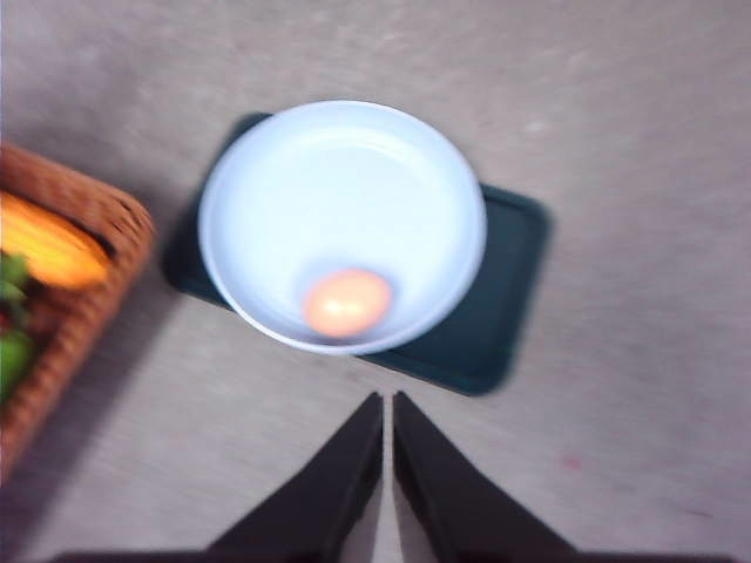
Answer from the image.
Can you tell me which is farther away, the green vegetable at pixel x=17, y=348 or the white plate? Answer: The white plate
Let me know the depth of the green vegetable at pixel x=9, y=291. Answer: Roughly 0.335 metres
